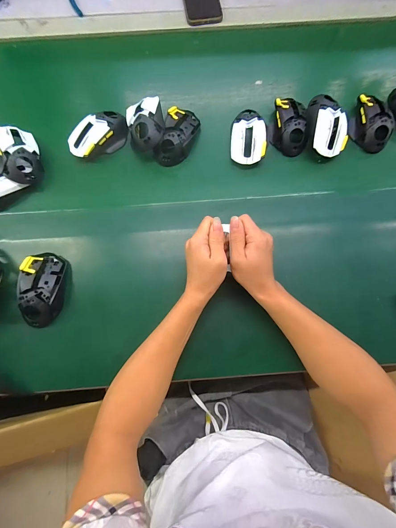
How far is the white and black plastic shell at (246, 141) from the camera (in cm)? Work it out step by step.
Edge pixels: (248, 109), (248, 165)
Actual span ≈ 10.5 cm
Apparent span = 165 - 109 = 56 px
Focal length ≈ 250 px
Distance from the camera = focal length · actual span / apparent span = 250 · 10.5 / 56 = 46.9 cm
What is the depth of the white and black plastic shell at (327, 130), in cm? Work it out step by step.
Edge pixels: (323, 94), (330, 158)
Actual span ≈ 12.1 cm
Apparent span = √((330 - 323)² + (158 - 94)²) = 64 px
Distance from the camera = focal length · actual span / apparent span = 250 · 12.1 / 64 = 47.3 cm
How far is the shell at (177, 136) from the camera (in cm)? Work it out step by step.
Edge pixels: (187, 109), (168, 167)
Actual span ≈ 11.3 cm
Apparent span = √((187 - 168)² + (167 - 109)²) = 61 px
Distance from the camera = focal length · actual span / apparent span = 250 · 11.3 / 61 = 46.3 cm
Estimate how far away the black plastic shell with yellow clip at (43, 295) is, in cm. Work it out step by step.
Edge pixels: (43, 253), (43, 328)
Actual span ≈ 12.4 cm
Apparent span = 328 - 253 = 75 px
Distance from the camera = focal length · actual span / apparent span = 250 · 12.4 / 75 = 41.3 cm
